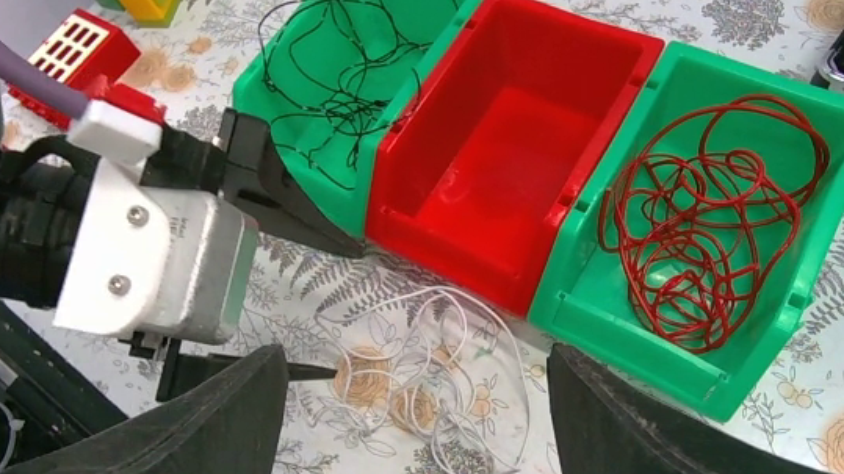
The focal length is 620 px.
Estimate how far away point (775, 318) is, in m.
0.29
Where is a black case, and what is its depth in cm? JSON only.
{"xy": [840, 72], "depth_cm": 38.3}
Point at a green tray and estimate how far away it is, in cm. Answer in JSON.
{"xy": [580, 305], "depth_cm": 34.2}
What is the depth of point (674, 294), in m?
0.36
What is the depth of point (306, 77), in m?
0.45
